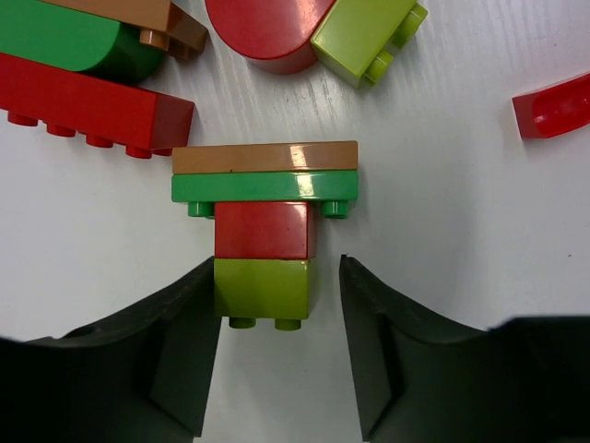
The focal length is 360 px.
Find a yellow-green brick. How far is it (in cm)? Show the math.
Location: (254, 290)
Opposite edges: (215, 293), (309, 295)
Size in the image = √((309 - 215)² + (295 - 293)²) = 94 px
Real size ≈ 3.2 cm
Depth = focal length × real size / size in the image = 360 × 3.2 / 94 = 12.3 cm
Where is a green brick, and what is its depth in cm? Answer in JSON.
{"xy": [48, 34], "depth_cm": 12.0}
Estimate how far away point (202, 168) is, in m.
0.121
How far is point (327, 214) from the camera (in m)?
0.122
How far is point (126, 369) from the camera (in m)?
0.064
